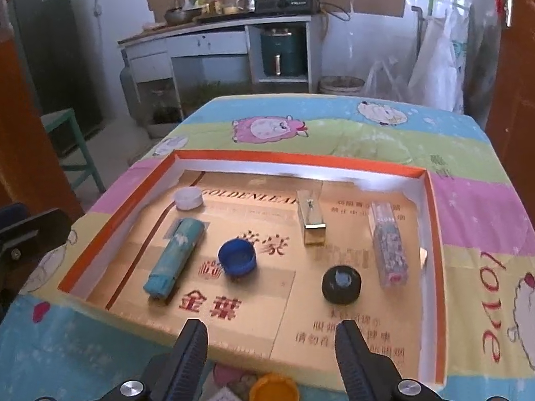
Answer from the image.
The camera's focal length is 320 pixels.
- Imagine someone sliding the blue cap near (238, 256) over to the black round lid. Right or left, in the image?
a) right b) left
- a
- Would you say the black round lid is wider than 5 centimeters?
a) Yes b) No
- b
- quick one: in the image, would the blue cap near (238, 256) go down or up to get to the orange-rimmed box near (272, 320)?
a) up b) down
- b
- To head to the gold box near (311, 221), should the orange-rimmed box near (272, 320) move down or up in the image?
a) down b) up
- b
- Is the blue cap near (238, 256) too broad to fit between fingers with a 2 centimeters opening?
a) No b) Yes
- b
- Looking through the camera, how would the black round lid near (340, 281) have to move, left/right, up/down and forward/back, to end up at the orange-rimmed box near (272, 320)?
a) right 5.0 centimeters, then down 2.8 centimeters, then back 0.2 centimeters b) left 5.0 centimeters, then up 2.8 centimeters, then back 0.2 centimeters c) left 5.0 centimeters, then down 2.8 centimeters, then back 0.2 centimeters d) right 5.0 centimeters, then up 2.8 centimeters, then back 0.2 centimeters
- c
